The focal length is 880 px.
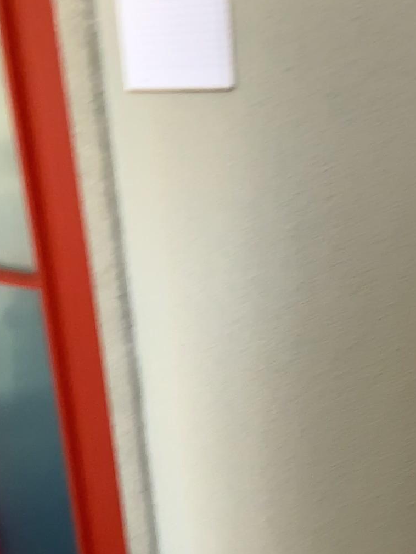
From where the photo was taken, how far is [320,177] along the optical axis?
1.27 m

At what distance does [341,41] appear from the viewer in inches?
47.2

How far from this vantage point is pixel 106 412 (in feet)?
5.45

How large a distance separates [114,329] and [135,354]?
6cm

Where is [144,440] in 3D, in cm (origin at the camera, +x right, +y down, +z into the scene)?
(-12, 31, 164)

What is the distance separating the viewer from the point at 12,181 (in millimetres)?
3312

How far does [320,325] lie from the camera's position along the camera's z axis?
1340mm

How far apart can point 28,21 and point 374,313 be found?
2.75 feet

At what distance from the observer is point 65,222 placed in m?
1.72

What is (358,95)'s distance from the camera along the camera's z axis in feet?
3.95

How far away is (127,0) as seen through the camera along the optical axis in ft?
4.60

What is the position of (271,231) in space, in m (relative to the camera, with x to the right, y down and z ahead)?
(0.10, -0.07, 1.35)

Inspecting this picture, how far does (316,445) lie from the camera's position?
140 cm

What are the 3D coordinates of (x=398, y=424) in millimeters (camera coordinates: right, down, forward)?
(287, 221, 1296)
